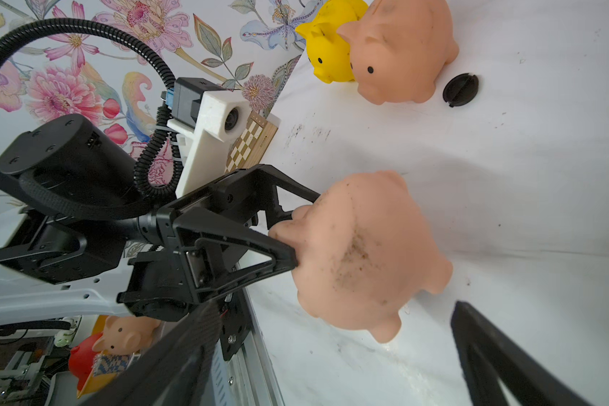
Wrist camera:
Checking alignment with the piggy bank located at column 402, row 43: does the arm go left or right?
Right, that's it.
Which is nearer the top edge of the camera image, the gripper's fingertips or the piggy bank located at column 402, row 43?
The piggy bank located at column 402, row 43 is closer to the top edge than the gripper's fingertips.
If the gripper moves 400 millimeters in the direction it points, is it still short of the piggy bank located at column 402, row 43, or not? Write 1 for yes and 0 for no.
0
